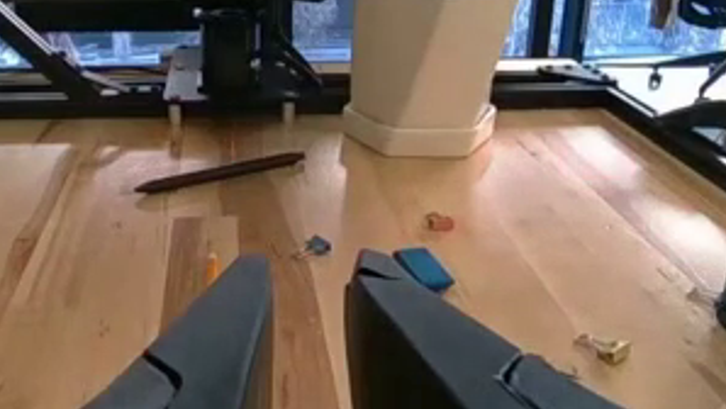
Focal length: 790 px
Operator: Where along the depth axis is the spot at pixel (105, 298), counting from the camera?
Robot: 0.449 m
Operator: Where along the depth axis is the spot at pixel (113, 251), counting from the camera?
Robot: 0.501 m
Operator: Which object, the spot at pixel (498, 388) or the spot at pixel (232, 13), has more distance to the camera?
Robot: the spot at pixel (232, 13)
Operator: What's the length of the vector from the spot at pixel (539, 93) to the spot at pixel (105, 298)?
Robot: 0.530 m
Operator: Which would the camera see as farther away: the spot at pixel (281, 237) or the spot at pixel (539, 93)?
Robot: the spot at pixel (539, 93)
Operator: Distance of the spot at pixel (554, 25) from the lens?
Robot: 3.512 m
